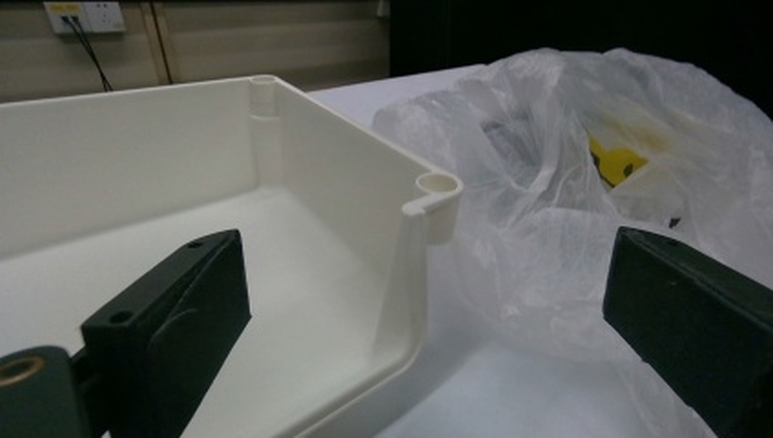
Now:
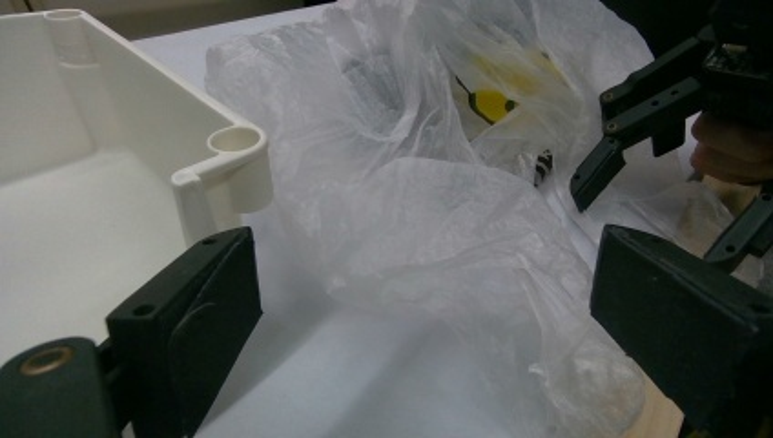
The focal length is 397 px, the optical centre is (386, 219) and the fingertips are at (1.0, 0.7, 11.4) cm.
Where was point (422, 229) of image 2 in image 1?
[587, 270]
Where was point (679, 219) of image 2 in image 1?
out of view
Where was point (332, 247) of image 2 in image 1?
[505, 279]
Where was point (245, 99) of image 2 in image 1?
[419, 151]
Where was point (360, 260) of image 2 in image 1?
[532, 292]
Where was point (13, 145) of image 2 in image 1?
[203, 178]
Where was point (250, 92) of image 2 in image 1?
[424, 145]
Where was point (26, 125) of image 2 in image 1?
[215, 163]
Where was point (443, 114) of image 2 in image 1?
[583, 170]
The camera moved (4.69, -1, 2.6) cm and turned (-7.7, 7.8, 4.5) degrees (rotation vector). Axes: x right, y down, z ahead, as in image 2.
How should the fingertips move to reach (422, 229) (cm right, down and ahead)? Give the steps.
Same point in image 1: (587, 270)
Lens distortion: small
Corrected for the turn = (587, 270) rotated by (7.7, -7.8, -4.5) degrees = (523, 202)
Shift in x = 523 - 422 = 101 px
Pixels from centre = 523 - 386 = 137 px
Depth = (focal length × move right - pixels from centre × move ahead) / shift = (397 × 4.69 - 137 × 2.6) / 101 = (1861.93 - 356.2) / 101 = 1505.73 / 101 = 14.9 cm
Right of the camera = (x - centre x) × depth / focal length = (422 - 386) × 14.9 / 397 = 1.4 cm
Down from the camera = (y - centre y) × depth / focal length = (229 - 219) × 14.9 / 397 = 0.4 cm
Offset = (right, down, depth) - fingertips = (1.4, 0.4, 14.9) - (1.0, 0.7, 11.4) = (0.4, -0.3, 3.5) cm
Between the fingers? no
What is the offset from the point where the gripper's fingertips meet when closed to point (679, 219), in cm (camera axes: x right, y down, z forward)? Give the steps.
Same point in image 1: out of view, so can't triangulate
Depth by eye ≈ 24.3 cm
Right of the camera ≈ 18.1 cm
Down from the camera ≈ 0.0 cm
Offset = (right, down, depth) - fingertips = (18.1, 0.0, 24.3) - (1.0, 0.7, 11.4) = (17.1, -0.7, 12.9) cm
Between the fingers? no
